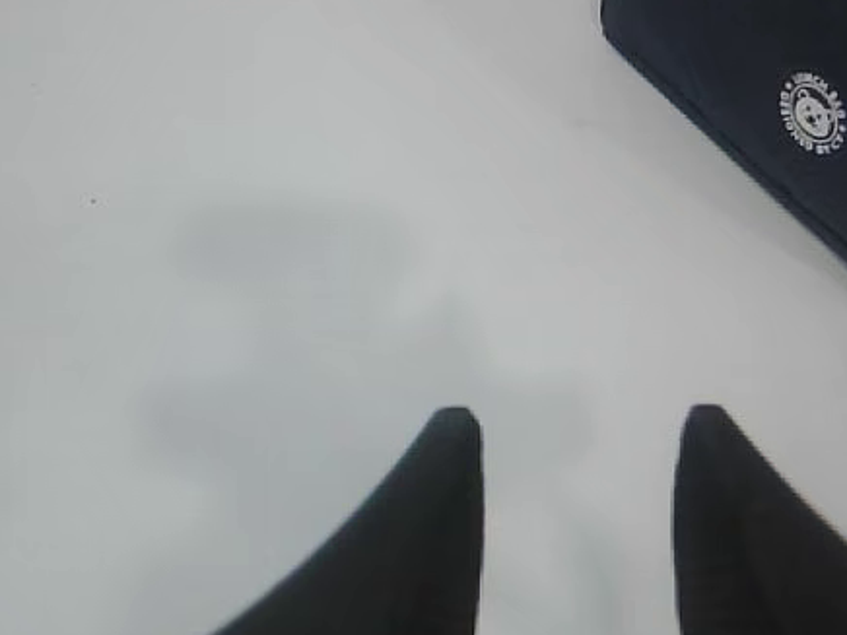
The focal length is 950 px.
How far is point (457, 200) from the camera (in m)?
0.347
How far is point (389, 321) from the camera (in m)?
0.313
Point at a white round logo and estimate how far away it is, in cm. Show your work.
Location: (813, 107)
Opposite edges: (796, 75), (830, 151)
Apparent span = √((830 - 796)² + (151 - 75)²) = 83 px
Actual span ≈ 2.6 cm
Distance = focal length · actual span / apparent span = 950 · 2.6 / 83 = 29.8 cm
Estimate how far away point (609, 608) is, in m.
0.257
